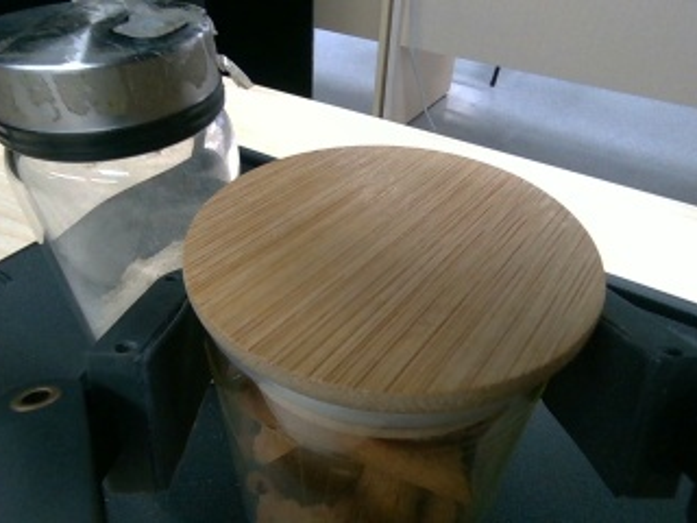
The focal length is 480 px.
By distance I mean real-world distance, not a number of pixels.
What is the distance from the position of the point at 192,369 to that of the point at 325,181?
0.042m

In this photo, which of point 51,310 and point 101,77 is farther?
point 51,310

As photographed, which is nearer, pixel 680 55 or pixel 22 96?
pixel 22 96

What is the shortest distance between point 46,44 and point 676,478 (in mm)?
137

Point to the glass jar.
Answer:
[356,458]

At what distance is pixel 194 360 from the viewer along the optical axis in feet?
0.261

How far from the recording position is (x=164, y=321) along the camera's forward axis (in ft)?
0.234

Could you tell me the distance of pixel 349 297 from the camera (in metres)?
0.066

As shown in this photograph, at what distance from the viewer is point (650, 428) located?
7.0 cm

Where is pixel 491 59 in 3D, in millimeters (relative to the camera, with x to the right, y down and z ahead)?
(430, -608, 1450)

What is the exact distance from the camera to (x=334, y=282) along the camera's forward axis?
69mm

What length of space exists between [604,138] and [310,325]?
2.012 meters

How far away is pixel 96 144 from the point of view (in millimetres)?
97

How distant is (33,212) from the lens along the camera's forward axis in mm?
114

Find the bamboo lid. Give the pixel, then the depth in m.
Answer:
[393,280], 0.070 m

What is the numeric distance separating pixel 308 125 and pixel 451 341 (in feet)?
1.069

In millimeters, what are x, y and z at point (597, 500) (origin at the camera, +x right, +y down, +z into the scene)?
(76, 72, 146)

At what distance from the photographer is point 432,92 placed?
186.8cm

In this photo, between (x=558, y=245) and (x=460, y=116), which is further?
(x=460, y=116)
